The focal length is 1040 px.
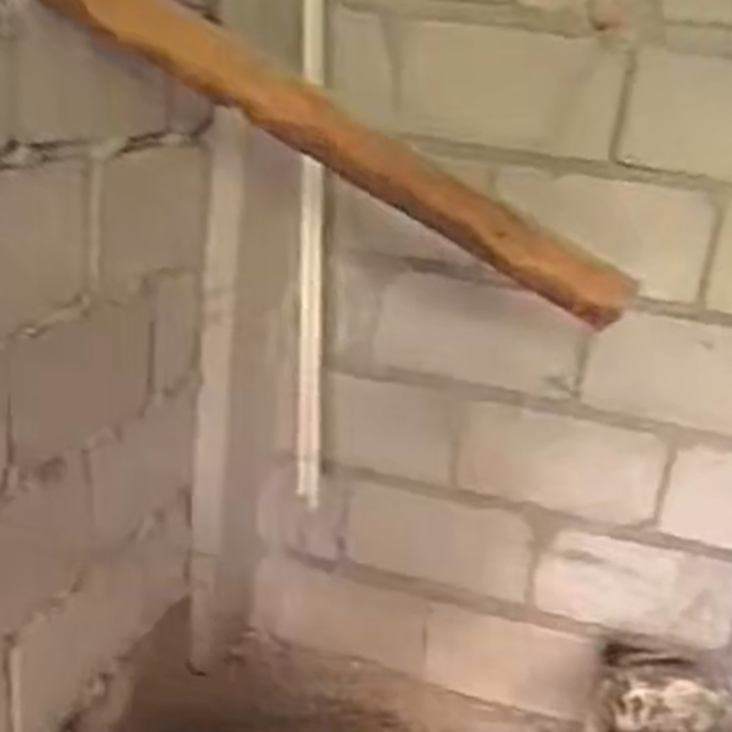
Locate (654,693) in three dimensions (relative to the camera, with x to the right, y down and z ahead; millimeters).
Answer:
(505, 573, 1769)

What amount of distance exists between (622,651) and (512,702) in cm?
24.8

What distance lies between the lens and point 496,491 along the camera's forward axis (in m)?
2.016

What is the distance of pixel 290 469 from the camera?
2.142m

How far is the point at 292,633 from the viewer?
2236 mm

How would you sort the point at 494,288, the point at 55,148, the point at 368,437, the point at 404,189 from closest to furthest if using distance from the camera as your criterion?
the point at 404,189 < the point at 55,148 < the point at 494,288 < the point at 368,437

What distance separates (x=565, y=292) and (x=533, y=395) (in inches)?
31.48

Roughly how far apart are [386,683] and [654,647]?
1.796ft

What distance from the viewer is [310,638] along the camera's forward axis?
2.231 meters

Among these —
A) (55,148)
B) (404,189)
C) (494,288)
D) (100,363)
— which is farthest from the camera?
(494,288)

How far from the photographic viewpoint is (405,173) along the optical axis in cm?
118.5

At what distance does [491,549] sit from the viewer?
6.695ft

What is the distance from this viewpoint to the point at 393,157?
3.855 ft

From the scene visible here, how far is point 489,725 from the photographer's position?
6.718 ft

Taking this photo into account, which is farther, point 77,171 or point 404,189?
point 77,171

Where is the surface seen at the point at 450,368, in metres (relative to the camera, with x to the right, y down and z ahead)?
(0.161, 0.006, 1.970)

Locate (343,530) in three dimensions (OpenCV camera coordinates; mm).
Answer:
(-45, 339, 2134)

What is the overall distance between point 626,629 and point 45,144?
1.375m

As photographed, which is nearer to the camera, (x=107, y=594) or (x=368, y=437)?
(x=107, y=594)

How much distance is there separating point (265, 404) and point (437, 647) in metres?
0.612

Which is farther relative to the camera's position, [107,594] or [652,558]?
[652,558]

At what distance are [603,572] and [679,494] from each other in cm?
21.8

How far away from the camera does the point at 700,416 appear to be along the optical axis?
73.01 inches
